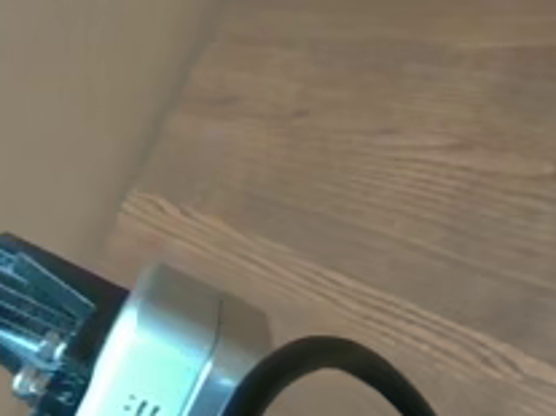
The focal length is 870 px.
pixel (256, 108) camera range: 84 centimeters.
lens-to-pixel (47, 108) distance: 88 centimeters.
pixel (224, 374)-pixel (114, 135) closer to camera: Pixel (224, 374).
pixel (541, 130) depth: 61 centimeters.
